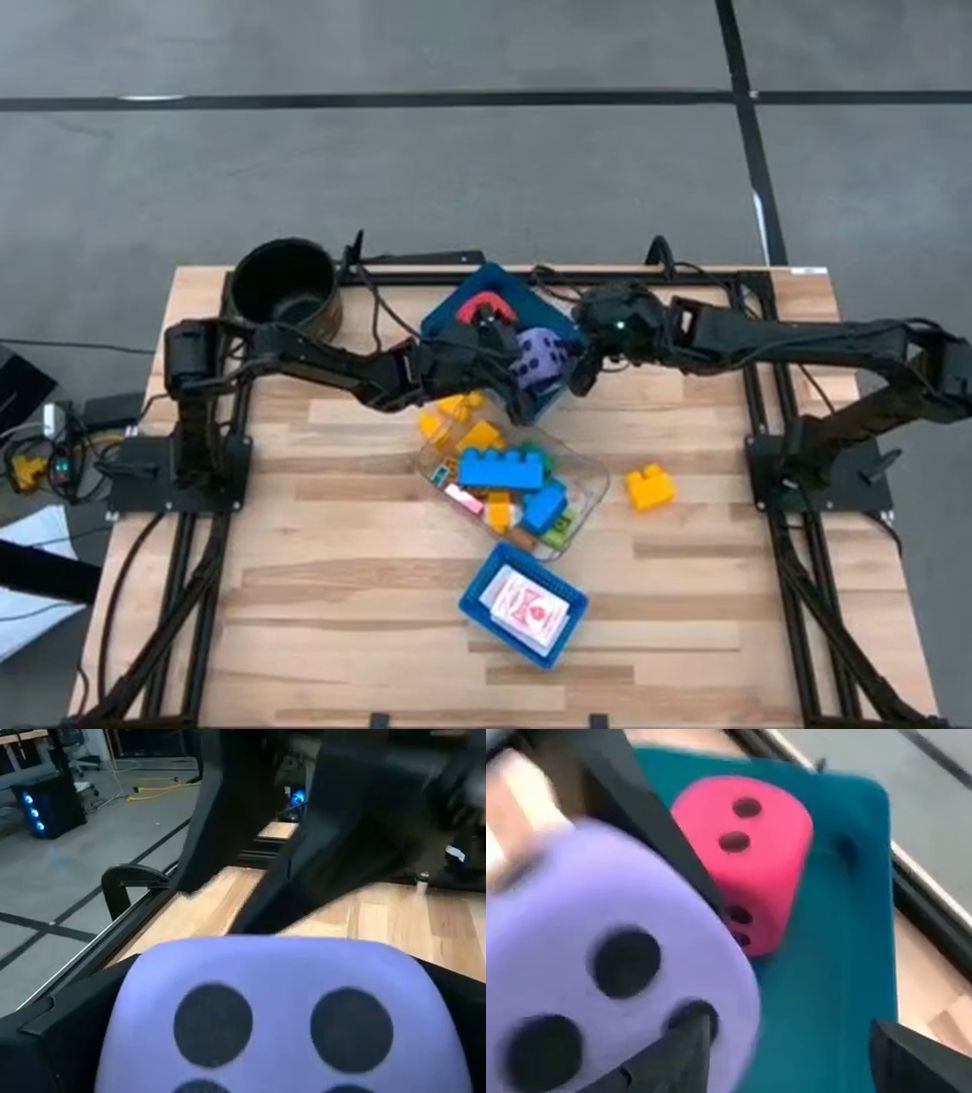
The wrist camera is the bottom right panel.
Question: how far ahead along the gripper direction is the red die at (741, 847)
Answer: 0.146 m.

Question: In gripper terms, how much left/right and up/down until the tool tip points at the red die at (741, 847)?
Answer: Left by 0.016 m / up by 0.034 m.

